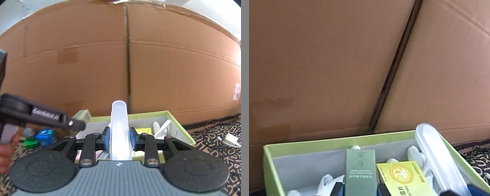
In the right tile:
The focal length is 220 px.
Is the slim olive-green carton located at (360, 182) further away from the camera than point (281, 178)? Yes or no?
No
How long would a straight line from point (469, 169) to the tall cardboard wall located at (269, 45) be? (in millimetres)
Around 318 mm
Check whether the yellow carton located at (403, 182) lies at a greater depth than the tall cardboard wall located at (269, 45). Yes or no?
Yes
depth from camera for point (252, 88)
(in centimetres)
Around 19.9 cm
